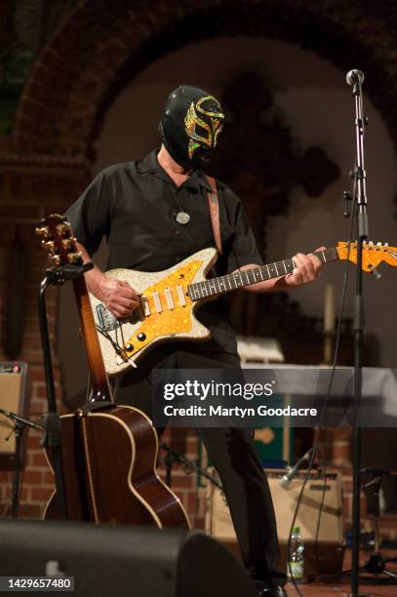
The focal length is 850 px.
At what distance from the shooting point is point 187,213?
10.2ft

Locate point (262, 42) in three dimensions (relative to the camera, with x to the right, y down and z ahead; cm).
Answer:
(52, -208, 691)

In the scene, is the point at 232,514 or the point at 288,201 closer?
the point at 232,514

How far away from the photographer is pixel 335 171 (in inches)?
261

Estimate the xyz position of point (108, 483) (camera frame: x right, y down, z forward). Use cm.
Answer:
(-26, 54, 248)

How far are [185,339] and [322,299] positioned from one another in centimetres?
387

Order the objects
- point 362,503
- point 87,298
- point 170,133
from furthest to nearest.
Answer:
point 362,503 > point 170,133 > point 87,298

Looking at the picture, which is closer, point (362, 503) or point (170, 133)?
point (170, 133)

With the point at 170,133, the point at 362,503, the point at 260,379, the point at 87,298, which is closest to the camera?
the point at 87,298

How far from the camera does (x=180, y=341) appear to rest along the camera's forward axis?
2.95 metres

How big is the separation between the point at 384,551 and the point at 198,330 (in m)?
2.98

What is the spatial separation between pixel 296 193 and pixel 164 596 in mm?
5432

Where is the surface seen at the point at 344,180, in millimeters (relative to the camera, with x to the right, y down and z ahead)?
(1157, -930, 6727)

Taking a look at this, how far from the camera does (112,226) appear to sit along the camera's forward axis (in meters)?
3.14

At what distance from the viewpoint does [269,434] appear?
5.68 meters

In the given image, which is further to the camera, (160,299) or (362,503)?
(362,503)

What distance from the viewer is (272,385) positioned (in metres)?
3.60

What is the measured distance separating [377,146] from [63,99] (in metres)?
2.50

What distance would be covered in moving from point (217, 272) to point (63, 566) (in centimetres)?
165

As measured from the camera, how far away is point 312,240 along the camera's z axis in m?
6.69

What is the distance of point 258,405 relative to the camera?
3.06m

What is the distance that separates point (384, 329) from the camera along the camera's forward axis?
6625mm

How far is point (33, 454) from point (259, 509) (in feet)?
11.8
